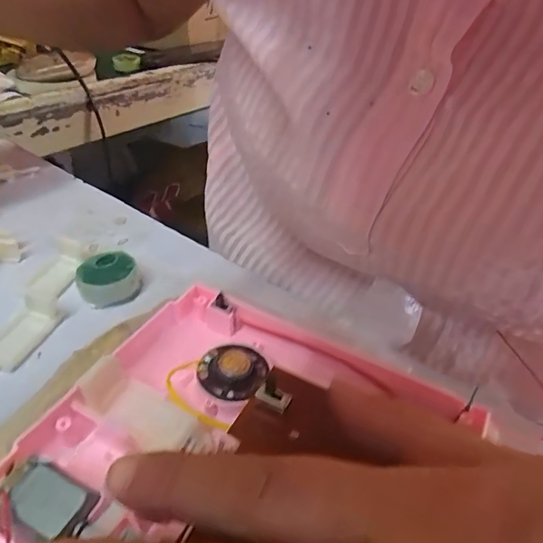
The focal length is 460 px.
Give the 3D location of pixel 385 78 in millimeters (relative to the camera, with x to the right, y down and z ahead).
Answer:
(50, -85, 201)

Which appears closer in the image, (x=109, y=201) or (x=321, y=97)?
(x=321, y=97)

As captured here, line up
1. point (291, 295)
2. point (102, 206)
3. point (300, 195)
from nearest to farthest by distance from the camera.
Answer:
1. point (300, 195)
2. point (291, 295)
3. point (102, 206)

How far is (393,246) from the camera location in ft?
0.677

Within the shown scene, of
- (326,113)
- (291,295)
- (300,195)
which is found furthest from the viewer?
(291,295)

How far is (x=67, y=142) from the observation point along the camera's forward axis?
47.7 cm

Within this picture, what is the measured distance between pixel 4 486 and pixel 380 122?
0.615 feet

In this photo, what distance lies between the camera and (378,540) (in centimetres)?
9.3

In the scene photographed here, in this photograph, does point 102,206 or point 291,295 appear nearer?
point 291,295

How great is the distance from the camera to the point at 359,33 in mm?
201

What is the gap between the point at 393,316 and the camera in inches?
8.44

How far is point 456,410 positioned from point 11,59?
0.632 metres

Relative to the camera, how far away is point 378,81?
0.664 feet

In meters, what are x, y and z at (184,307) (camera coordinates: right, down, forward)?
(-0.038, 0.016, 0.205)

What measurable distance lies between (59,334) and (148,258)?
0.074 metres

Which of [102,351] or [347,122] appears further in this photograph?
[347,122]

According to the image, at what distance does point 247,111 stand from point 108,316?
0.445 ft

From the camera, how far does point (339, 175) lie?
0.208 m

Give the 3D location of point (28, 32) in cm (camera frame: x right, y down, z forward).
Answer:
(-16.4, -16.1, 31.2)

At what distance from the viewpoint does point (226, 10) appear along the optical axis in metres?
0.227

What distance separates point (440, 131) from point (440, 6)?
4.8cm

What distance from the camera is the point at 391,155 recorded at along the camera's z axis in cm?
19.7

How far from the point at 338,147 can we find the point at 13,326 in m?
0.183
